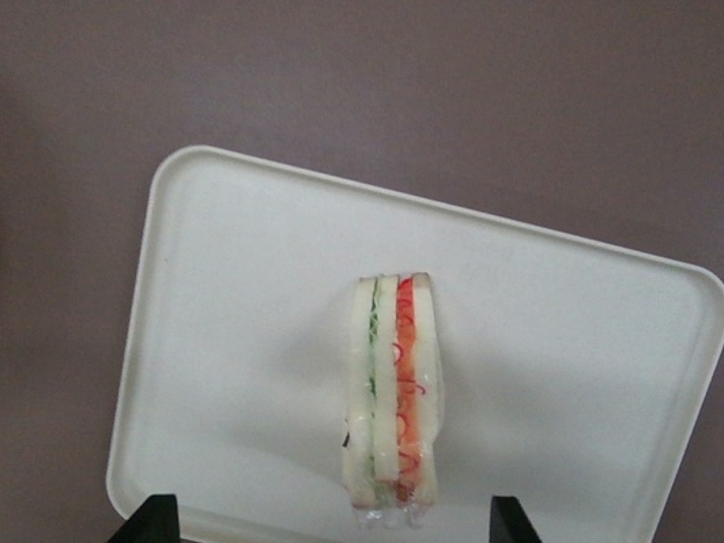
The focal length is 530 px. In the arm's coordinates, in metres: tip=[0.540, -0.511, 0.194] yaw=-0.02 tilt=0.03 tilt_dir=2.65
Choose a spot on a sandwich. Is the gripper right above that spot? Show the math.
Sandwich: at (393, 393)
Going straight down, the gripper lands at: (362, 391)
Gap right in the image ≈ 0.018 m
Gap up in the image ≈ 0.000 m
Image right, in the arm's axes = (cos(yaw), sin(yaw)) = (cos(-0.02), sin(-0.02)) = (1.000, -0.020)
Image up, in the arm's axes = (-sin(yaw), cos(yaw)) = (0.020, 1.000)
Move = gap right × image right + gap up × image up = 0.018 × (1.000, -0.020) + 0.000 × (0.020, 1.000) = (0.018, 0.000) m
Target = tip + move = (0.540, -0.511) + (0.018, 0.000) = (0.558, -0.511) m
Length of the move = √(0.018² + 0.000²) = 0.018 m
Lined up (within 0.02 m)? 0.018 < 0.02, so yes
